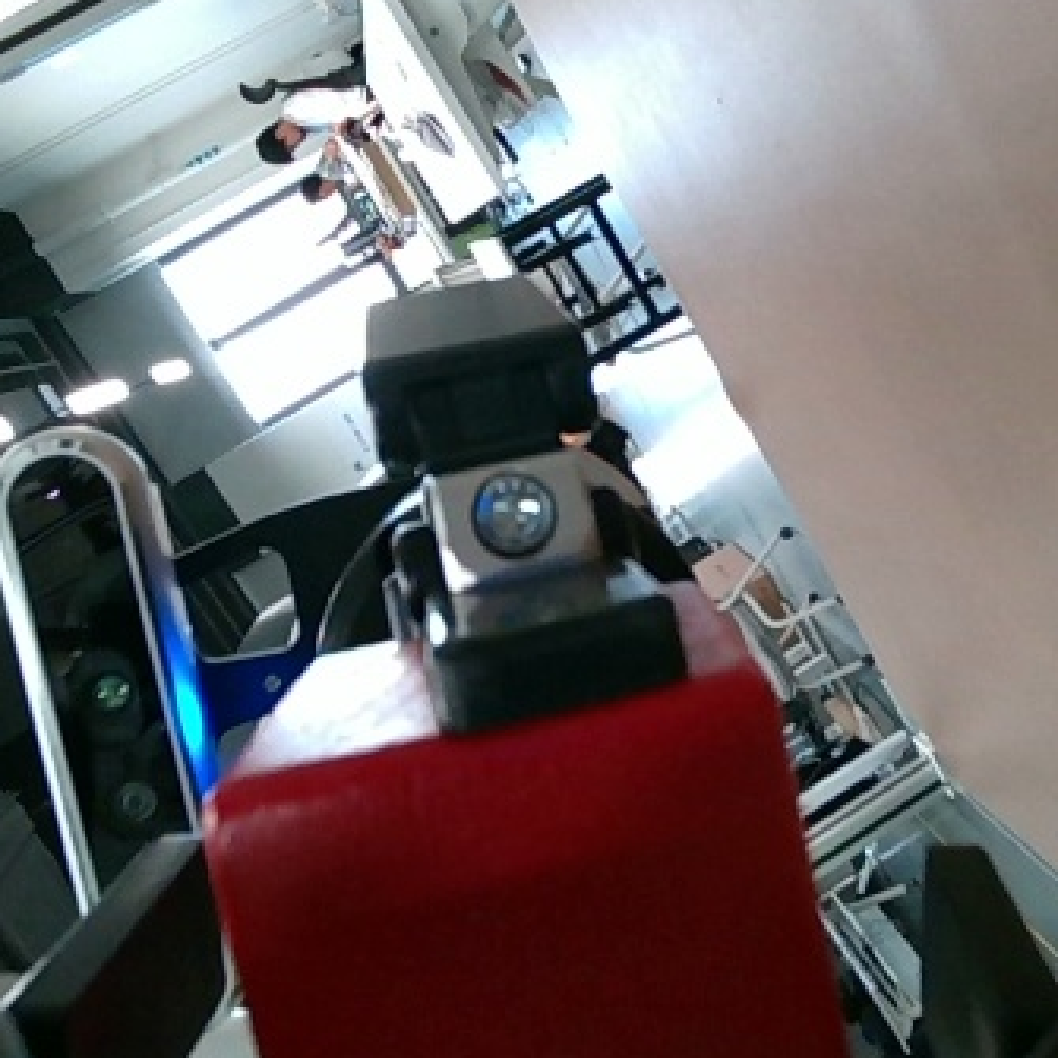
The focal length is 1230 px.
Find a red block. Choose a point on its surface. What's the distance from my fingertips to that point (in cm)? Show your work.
Where the fingertips would meet: at (584, 876), depth ≈ 16.4 cm
Red block: at (535, 955), depth ≈ 14.5 cm
Forward = object depth − fingertip depth = 14.5 − 16.4 = -1.9 cm
Right of the fingertips ≈ -0.5 cm
Down from the fingertips ≈ 0.3 cm
Straight-line distance = √(forward² + right² + down²) = √((-1.9)² + (-0.5)² + 0.3²) = 2.0 cm
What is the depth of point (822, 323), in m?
0.86
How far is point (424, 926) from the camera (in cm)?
14.4
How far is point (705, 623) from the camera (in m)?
0.18
